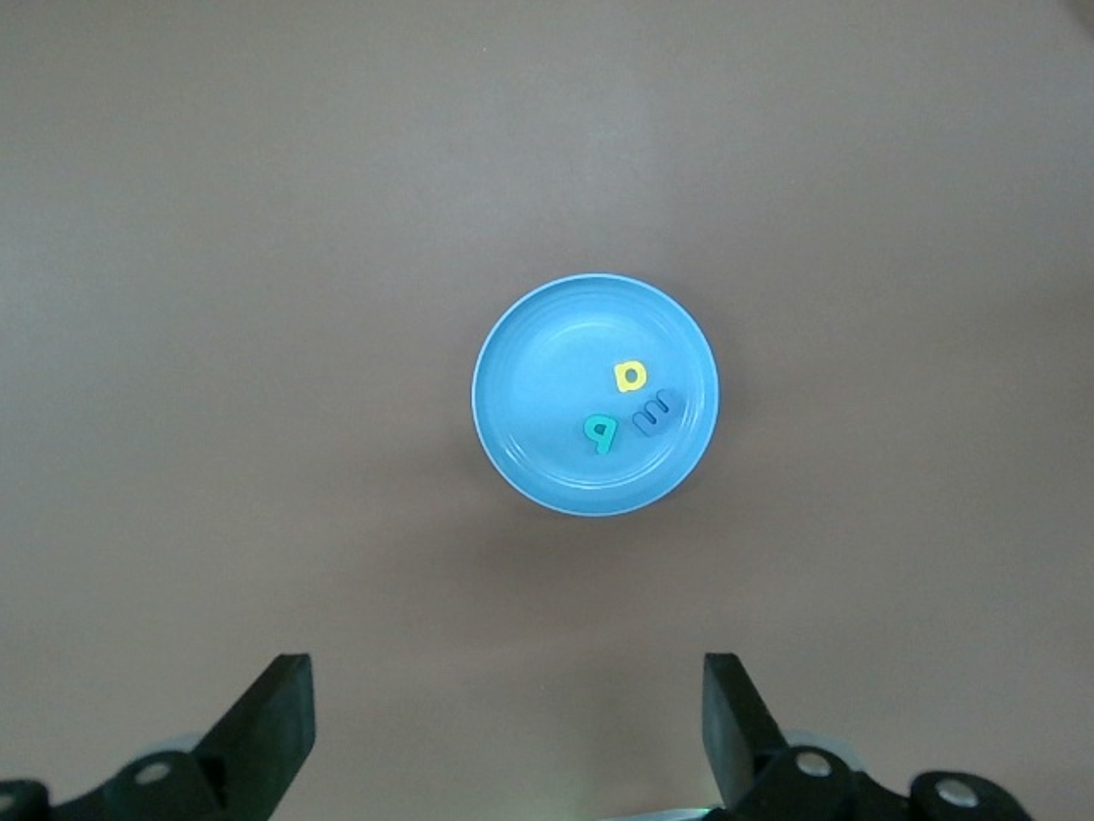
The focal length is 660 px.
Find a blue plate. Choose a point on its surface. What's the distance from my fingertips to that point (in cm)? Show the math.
Where the fingertips would meet: at (510, 668), depth ≈ 16.4 cm
Blue plate: at (594, 389), depth ≈ 54.5 cm
Forward = object depth - fingertip depth = 54.5 - 16.4 = 38.1 cm
Right of the fingertips ≈ 4.4 cm
Down from the fingertips ≈ -8.6 cm
Straight-line distance = sqrt(forward^2 + right^2 + down^2) = sqrt(38.1^2 + 4.4^2 + (-8.6)^2) = 39.3 cm
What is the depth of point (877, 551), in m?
0.58
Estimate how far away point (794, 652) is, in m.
0.60
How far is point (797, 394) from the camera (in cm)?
55.3
